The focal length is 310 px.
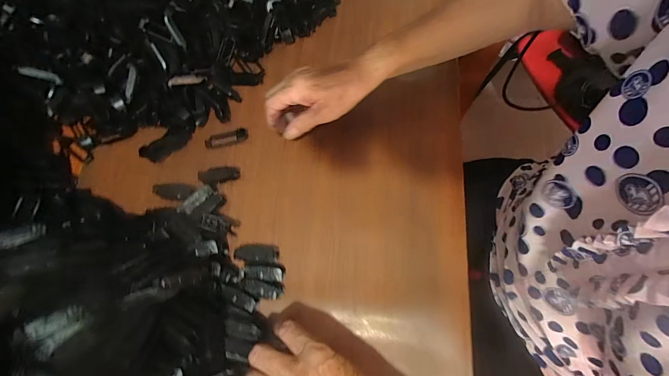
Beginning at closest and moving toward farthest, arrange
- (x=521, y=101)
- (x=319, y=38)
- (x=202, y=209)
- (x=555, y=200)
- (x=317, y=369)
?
(x=317, y=369) → (x=555, y=200) → (x=202, y=209) → (x=319, y=38) → (x=521, y=101)

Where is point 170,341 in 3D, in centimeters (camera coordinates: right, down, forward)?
(-15.5, 14.5, 29.7)

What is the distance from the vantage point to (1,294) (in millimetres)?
281

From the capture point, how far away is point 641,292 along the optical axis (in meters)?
0.216

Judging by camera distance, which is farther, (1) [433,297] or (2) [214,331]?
(1) [433,297]

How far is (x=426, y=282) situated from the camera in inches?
13.86

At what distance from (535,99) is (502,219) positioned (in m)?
0.760

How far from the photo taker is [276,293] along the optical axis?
13.38 inches

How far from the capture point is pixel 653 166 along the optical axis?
0.717ft

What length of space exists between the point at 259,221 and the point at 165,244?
104 millimetres

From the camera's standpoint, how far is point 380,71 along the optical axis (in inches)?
13.02

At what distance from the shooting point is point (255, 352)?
0.886ft

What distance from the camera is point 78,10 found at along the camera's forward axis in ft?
1.374

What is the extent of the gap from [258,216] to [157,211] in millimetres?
119

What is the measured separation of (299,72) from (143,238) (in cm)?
24.4

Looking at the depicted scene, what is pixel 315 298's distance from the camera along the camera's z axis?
34.9cm

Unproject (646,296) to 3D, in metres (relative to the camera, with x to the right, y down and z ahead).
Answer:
(0.212, 0.074, 0.212)

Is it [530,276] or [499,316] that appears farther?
[499,316]

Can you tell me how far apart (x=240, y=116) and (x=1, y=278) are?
291 mm

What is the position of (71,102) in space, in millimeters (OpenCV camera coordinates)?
(-368, -120, 439)

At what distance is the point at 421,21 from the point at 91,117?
1.464 ft

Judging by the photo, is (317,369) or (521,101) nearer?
(317,369)

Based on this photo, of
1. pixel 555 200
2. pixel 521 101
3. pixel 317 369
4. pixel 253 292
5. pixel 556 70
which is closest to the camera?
pixel 317 369
